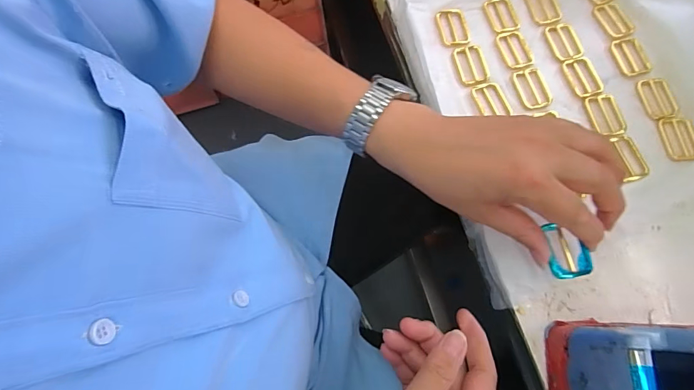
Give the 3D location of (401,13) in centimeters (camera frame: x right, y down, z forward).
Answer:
(5.8, -19.2, 41.7)

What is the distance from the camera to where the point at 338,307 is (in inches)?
16.33

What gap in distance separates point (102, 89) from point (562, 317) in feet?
1.190

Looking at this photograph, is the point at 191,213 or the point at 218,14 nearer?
the point at 191,213

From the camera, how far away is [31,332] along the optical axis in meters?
0.155

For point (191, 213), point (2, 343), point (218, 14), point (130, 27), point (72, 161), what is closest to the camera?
point (2, 343)

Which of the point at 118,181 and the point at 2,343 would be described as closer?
the point at 2,343

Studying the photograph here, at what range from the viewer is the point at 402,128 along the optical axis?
1.009 feet

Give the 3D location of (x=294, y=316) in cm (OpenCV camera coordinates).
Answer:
(-3.9, 9.0, 29.9)

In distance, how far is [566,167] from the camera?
272 millimetres

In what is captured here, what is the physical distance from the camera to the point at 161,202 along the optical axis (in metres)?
0.209

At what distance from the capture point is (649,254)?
13.51 inches

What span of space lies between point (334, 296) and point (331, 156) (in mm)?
175

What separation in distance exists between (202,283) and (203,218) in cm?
3.8

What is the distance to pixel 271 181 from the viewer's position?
1.529 feet

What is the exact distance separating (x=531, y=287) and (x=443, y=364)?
109 millimetres

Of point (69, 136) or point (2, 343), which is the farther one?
point (69, 136)

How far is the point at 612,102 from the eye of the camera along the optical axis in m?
0.385

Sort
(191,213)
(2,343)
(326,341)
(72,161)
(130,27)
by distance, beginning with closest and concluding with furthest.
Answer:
1. (2,343)
2. (72,161)
3. (191,213)
4. (130,27)
5. (326,341)

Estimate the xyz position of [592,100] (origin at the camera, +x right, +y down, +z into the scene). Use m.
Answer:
(0.244, -0.094, 0.386)

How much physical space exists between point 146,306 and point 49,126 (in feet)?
0.303

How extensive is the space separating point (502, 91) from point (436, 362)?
0.269 m

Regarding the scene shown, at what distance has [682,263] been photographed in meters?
0.344
